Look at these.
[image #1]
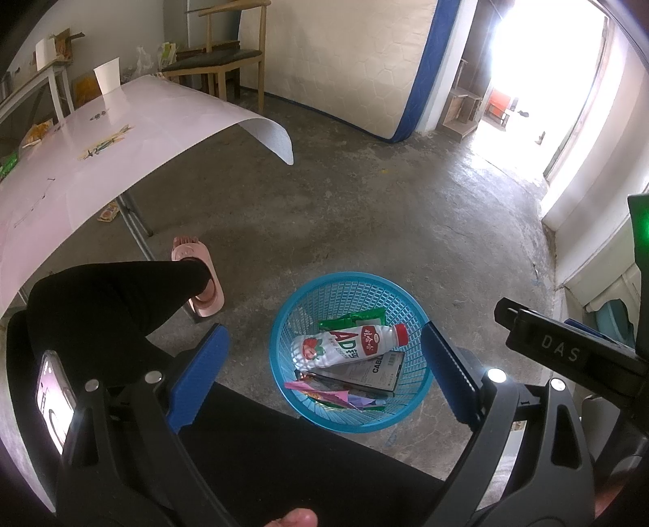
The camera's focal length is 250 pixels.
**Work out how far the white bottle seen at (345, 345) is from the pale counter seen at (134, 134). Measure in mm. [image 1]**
388

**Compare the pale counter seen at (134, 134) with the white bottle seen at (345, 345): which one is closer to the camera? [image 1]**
pale counter

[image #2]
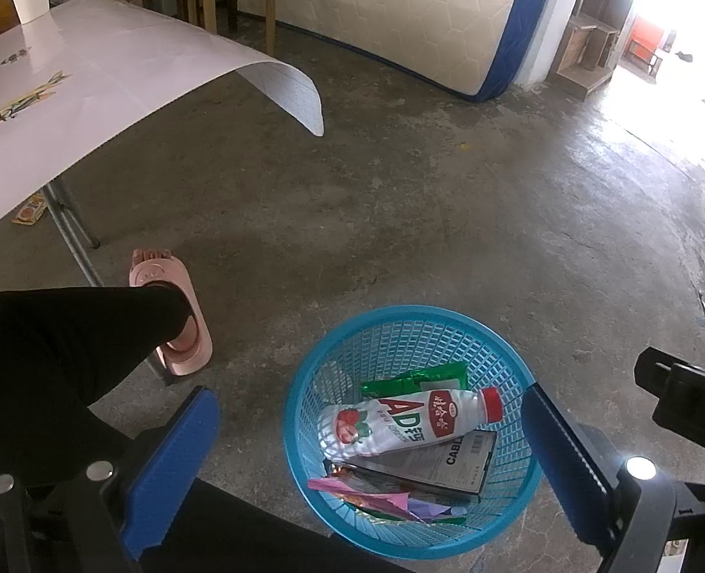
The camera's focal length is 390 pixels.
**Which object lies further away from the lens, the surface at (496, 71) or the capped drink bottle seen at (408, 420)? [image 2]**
surface at (496, 71)

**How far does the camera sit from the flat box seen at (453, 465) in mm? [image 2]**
367

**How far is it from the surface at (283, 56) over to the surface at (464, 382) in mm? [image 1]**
1674

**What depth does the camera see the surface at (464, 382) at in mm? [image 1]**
68

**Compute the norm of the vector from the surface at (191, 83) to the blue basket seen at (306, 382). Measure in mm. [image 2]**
267

